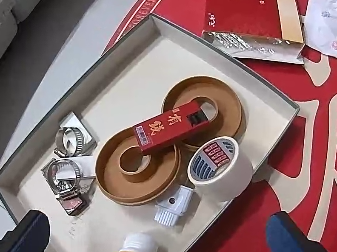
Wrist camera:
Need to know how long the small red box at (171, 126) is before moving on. around 6.9 cm
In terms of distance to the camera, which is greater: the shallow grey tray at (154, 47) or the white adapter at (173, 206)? the shallow grey tray
